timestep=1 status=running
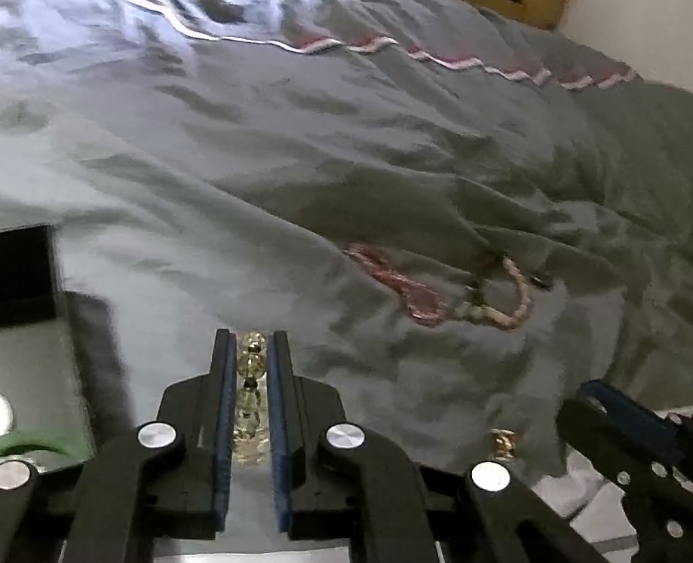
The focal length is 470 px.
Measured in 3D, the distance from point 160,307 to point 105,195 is 87 mm.
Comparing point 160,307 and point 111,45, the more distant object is point 111,45.
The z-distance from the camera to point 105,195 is 270 mm.
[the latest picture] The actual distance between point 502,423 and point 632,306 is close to 216 mm.
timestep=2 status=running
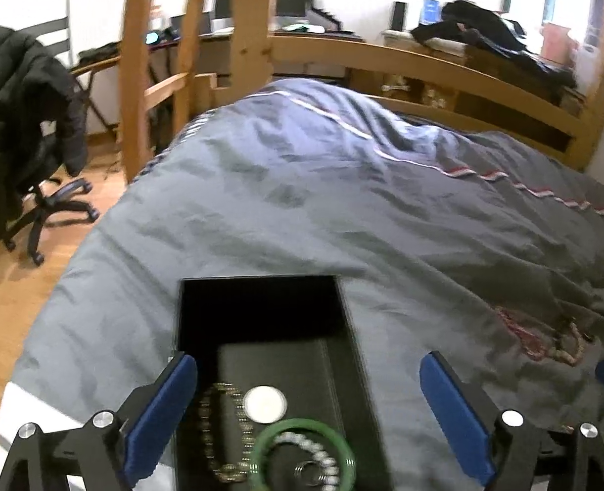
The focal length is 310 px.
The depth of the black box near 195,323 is 211 mm.
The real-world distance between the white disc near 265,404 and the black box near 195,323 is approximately 80 mm.
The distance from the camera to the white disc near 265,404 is 206 mm.
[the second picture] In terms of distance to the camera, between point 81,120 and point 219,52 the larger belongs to point 219,52.
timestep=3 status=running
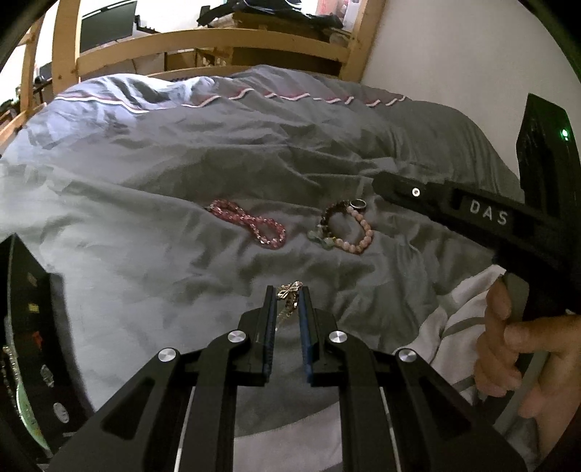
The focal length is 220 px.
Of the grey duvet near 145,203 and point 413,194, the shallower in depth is point 413,194.
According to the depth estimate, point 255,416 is 106 mm from the camera.
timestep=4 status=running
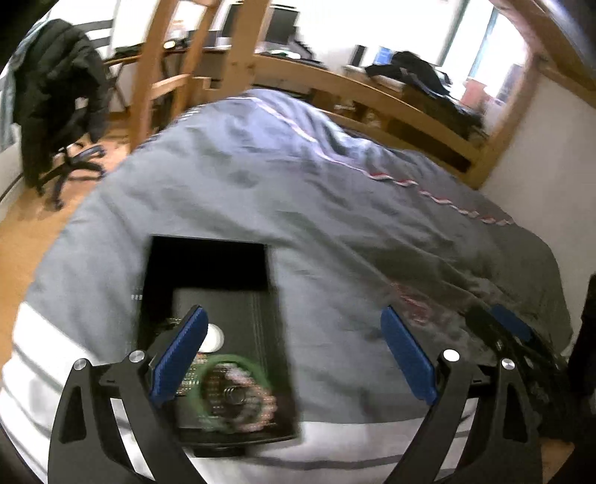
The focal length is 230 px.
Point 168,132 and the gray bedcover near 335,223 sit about 297 mm from each other.
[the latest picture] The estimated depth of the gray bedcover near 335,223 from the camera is 343 mm.
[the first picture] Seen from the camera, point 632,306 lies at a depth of 396 mm.
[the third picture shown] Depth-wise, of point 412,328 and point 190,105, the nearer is point 412,328.
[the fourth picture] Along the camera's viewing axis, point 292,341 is 225 mm out.
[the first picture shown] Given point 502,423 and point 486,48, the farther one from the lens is point 486,48.
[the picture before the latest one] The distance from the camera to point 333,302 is 177 mm.
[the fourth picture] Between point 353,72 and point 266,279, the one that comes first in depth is point 266,279.
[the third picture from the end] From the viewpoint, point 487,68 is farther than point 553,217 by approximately 263 mm.
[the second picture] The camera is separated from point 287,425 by 189 mm.
